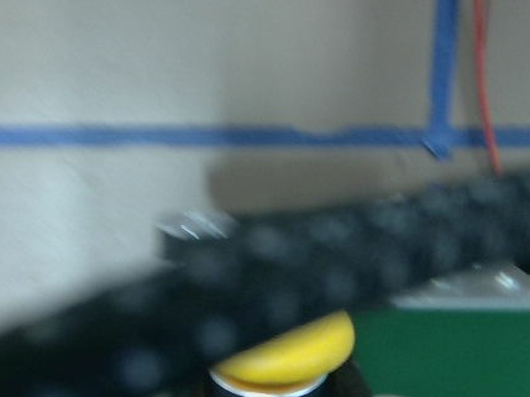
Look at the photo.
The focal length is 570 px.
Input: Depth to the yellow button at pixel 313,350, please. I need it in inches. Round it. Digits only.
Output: 5
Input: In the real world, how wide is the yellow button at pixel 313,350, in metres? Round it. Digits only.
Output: 0.01
